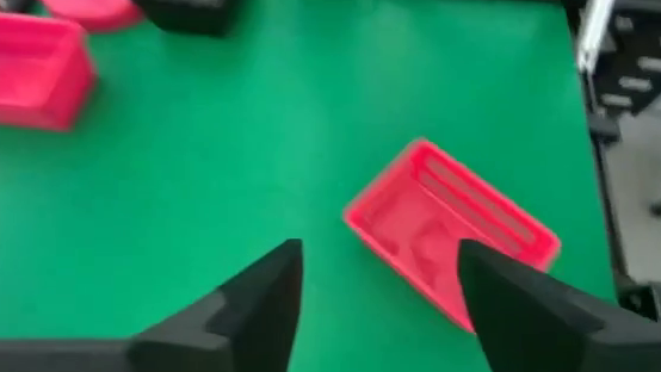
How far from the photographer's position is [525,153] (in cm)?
42.4

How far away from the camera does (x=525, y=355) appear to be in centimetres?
7.0

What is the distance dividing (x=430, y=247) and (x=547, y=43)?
0.335 meters

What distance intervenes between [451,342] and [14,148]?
0.496 m

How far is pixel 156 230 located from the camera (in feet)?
1.276

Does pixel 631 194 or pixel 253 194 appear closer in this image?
pixel 253 194

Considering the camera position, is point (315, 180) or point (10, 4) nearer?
point (315, 180)

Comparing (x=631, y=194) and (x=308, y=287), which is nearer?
(x=308, y=287)

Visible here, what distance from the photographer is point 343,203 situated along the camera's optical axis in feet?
1.312

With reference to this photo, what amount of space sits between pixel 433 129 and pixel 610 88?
1.347ft

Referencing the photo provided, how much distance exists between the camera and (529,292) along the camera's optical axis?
0.069 meters

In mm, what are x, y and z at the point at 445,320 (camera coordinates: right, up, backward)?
(105, -122, -347)

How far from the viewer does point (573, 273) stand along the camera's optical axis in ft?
1.194

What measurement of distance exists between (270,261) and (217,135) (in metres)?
0.374

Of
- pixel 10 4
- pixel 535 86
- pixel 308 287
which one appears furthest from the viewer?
pixel 10 4

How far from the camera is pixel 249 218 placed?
1.292 feet

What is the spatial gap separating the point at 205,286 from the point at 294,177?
0.455 ft

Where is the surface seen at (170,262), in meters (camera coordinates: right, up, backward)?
(-0.153, -0.074, -0.375)

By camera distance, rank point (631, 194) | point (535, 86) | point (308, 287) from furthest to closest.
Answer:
1. point (631, 194)
2. point (535, 86)
3. point (308, 287)

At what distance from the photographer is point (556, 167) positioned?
0.416 meters

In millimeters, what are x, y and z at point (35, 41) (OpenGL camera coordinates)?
(-336, 165, -450)

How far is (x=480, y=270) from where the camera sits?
0.285ft

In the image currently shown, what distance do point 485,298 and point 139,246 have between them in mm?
372
